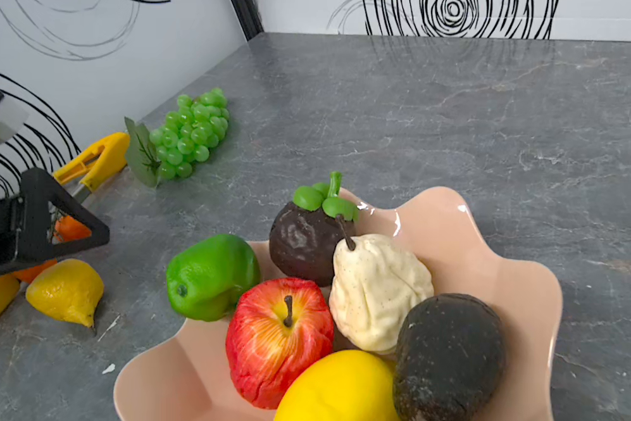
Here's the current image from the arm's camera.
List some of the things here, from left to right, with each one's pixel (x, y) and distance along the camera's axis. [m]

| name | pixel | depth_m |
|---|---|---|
| green grape bunch | [187, 137] | 0.510 |
| red apple | [278, 328] | 0.239 |
| dark avocado | [302, 242] | 0.268 |

